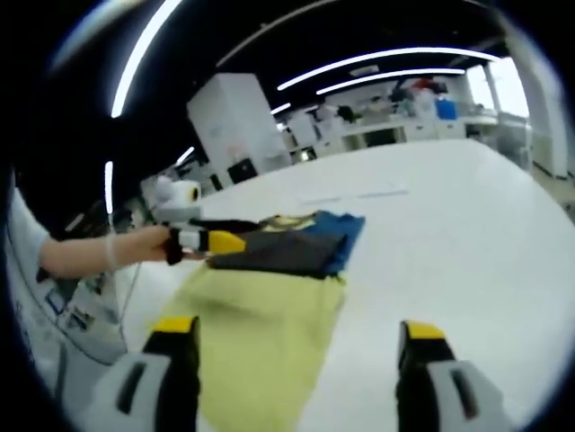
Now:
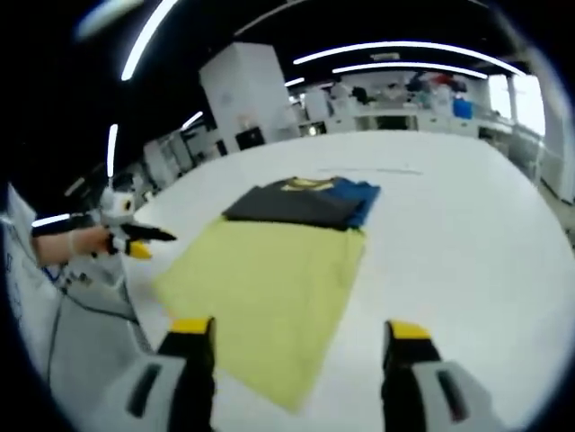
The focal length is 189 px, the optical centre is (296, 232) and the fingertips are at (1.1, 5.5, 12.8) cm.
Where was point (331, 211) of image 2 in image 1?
[311, 254]
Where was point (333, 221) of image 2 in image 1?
[312, 268]
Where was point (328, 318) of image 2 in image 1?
[301, 379]
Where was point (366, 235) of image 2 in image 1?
[345, 282]
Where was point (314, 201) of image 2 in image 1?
[295, 243]
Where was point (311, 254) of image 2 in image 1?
[287, 308]
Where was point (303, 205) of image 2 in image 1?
[283, 249]
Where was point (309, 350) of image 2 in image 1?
[288, 400]
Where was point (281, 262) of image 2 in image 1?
[257, 318]
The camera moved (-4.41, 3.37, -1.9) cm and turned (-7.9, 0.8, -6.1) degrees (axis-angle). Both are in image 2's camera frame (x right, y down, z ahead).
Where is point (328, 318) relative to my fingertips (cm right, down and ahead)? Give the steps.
In image 1: (301, 379)
Lens distortion: too large to triangulate
Estimated depth ≈ 17.9 cm
Right of the camera ≈ 3.3 cm
Down from the camera ≈ 8.8 cm
Offset = (right, down, depth) - fingertips = (3.3, 8.8, 17.9) - (1.1, 5.5, 12.8) = (2.2, 3.3, 5.1) cm
Would the fingertips close on that exact spot? no
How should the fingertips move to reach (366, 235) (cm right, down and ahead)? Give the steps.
In image 1: (345, 282)
Lens distortion: small
Without the rotation = (345, 282) rotated by (7.9, -0.8, 6.1) degrees = (337, 259)
Shift in x = 337 - 366 = -29 px
Pixels from centre = 337 - 296 = 41 px
Depth = (focal length * move right - pixels from centre * move ahead) / shift = (189 * (-4.41) - 41 * (-1.9)) / (-29) = (-833.49 - (-77.9)) / (-29) = -755.59 / (-29) = 26.1 cm
Right of the camera ≈ 10.1 cm
Down from the camera ≈ 0.4 cm
Offset = (right, down, depth) - fingertips = (10.1, 0.4, 26.1) - (1.1, 5.5, 12.8) = (9.0, -5.1, 13.3) cm
Would the fingertips close on that exact spot? no
